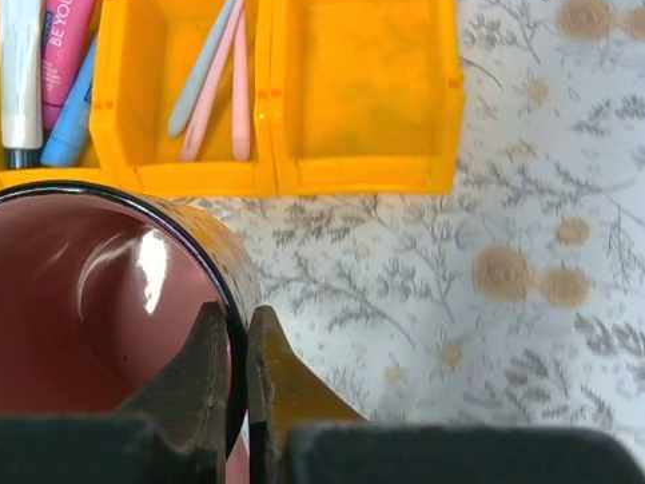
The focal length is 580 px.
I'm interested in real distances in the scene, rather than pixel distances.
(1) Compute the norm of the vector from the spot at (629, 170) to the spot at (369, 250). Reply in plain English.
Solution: I get 0.187 metres.
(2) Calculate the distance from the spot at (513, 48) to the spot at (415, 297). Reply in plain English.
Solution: Roughly 0.204 metres in a straight line.
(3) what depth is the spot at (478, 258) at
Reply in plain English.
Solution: 0.430 metres, roughly.
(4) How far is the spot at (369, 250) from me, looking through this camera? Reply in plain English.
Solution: Around 0.439 metres.
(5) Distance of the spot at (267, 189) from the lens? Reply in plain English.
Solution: It's about 0.420 metres away.
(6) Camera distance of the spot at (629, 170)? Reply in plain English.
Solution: I'd estimate 0.433 metres.
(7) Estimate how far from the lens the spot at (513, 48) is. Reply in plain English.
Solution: Around 0.460 metres.
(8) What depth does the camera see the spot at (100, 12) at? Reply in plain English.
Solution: Depth: 0.448 metres.
